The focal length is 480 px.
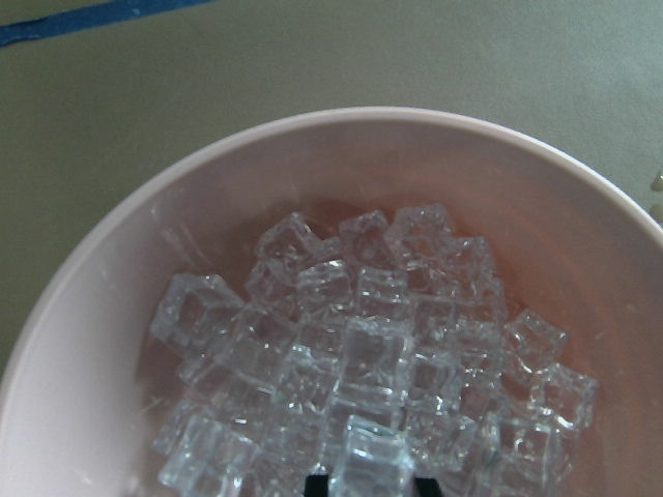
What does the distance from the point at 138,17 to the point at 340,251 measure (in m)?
0.15

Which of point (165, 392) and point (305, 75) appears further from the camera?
point (305, 75)

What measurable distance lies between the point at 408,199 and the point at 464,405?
0.08 meters

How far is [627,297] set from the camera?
14.7 cm

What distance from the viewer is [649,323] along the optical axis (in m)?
0.14

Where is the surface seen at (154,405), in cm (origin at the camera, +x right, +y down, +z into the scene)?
(-6.8, 6.0, 18.2)

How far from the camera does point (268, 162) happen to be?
0.446 ft

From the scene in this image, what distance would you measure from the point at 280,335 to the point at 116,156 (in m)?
0.12

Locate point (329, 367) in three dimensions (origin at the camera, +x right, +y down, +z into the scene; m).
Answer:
(-0.001, 0.044, 0.175)

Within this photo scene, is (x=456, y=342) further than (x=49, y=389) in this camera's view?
Yes

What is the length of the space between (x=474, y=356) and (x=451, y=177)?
72 millimetres

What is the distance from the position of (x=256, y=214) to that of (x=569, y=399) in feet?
0.44

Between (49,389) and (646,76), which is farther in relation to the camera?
(646,76)

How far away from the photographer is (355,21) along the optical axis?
0.738 ft

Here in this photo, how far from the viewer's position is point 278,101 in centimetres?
22.4

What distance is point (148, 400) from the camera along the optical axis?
18.0 centimetres

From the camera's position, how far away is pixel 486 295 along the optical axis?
186mm

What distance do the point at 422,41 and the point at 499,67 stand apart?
39 millimetres

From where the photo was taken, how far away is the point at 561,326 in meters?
0.18

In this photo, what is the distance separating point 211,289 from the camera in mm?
179

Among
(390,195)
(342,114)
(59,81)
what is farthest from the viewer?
(59,81)

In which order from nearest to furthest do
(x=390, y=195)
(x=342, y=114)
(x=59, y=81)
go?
(x=342, y=114) → (x=390, y=195) → (x=59, y=81)

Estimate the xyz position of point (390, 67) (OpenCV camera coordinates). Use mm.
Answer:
(27, -84, 225)
